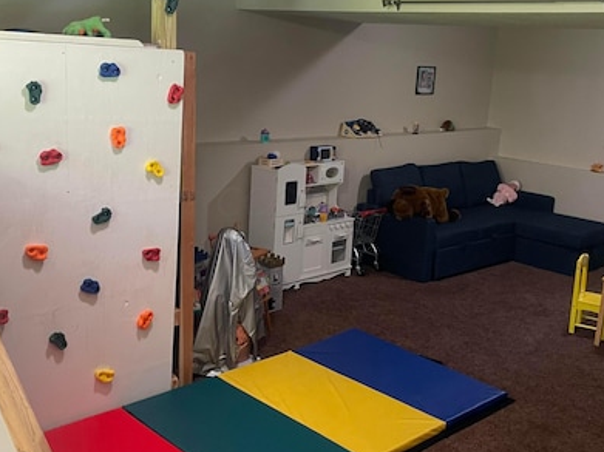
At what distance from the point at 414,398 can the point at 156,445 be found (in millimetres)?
1427

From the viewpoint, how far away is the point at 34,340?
332cm

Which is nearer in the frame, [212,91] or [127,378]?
[127,378]

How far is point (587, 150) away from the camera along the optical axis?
23.7 feet

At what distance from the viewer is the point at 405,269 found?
20.5 ft

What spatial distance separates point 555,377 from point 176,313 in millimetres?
2381

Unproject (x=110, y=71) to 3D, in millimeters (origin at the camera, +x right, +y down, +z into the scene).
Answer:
(-864, -698, 3237)

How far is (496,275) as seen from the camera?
6.44m

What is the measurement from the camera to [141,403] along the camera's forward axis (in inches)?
147

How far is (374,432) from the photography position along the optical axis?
11.8ft

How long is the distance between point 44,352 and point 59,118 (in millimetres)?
1088

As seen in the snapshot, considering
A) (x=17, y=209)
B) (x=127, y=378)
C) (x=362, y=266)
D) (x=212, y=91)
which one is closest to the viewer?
(x=17, y=209)

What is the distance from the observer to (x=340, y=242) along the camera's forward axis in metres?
6.15

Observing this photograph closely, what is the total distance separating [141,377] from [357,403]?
115cm

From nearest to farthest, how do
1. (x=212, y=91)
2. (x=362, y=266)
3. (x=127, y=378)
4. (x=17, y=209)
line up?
1. (x=17, y=209)
2. (x=127, y=378)
3. (x=212, y=91)
4. (x=362, y=266)

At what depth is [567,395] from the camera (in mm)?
4251

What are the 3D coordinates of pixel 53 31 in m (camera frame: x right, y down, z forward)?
(-1.55, -1.21, 4.46)

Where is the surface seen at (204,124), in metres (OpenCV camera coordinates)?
(-0.74, -0.78, 5.45)

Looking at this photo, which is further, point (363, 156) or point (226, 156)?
point (363, 156)

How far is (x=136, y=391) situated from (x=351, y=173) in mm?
3327

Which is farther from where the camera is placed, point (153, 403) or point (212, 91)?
point (212, 91)

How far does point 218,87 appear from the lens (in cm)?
545

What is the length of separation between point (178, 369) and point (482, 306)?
266cm
